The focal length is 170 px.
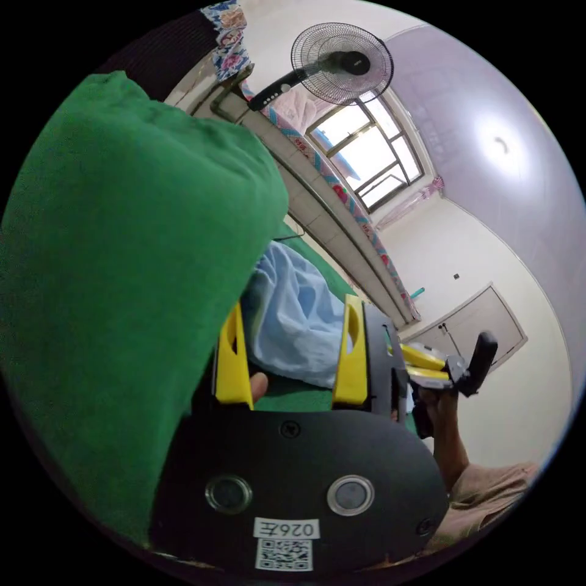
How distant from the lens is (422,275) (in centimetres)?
276.9

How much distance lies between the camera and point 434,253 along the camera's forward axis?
268.1cm

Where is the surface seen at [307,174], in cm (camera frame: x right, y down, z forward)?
(8.1, -85.1, 99.5)

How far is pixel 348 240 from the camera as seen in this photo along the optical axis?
140.1 cm

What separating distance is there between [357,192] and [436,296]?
254.3 centimetres

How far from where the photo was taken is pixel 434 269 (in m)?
2.617

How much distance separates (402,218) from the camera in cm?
338.2

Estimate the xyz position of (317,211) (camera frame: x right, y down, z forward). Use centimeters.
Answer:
(16.9, -66.3, 120.4)

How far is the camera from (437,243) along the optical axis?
2669 millimetres

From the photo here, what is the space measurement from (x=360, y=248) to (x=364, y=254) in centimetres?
8.1

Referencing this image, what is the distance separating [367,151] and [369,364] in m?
3.910

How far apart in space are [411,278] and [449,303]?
0.890 m

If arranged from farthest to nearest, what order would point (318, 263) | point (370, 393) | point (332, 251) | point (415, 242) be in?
point (415, 242) > point (332, 251) > point (318, 263) > point (370, 393)

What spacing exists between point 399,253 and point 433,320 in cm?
159.2

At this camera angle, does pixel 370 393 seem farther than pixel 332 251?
No

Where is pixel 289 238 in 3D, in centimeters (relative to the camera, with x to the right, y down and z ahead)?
(-2.1, -20.3, 55.5)

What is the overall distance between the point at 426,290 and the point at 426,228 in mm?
1474

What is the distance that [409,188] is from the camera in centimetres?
284.1

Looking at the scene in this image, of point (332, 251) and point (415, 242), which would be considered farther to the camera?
point (415, 242)

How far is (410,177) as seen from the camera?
2701 millimetres

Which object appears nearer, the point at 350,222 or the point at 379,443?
the point at 379,443

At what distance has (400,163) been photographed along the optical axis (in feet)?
8.148

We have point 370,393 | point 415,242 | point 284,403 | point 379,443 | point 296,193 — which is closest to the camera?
point 379,443
